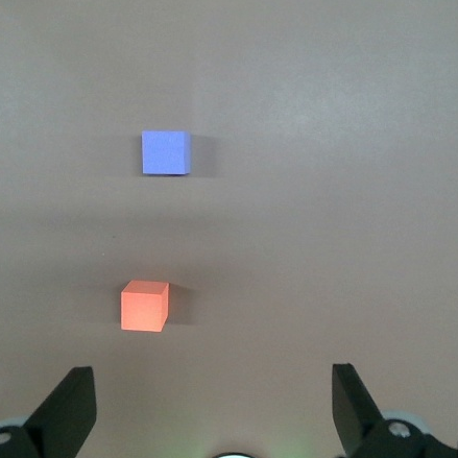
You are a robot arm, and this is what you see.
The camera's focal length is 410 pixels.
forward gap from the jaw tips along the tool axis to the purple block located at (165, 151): 0.423 m
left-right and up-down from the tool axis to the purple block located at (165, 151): 0.091 m to the left and 0.115 m up
